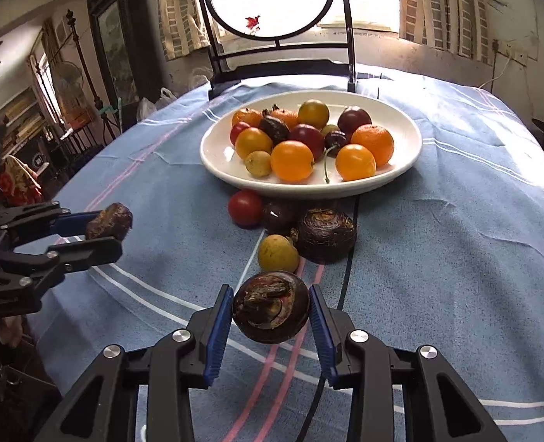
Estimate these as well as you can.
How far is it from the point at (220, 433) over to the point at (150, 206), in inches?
9.3 in.

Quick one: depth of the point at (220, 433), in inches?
3.4 in.

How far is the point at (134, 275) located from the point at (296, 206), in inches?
6.0 in.

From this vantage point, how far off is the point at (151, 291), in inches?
6.7 in.

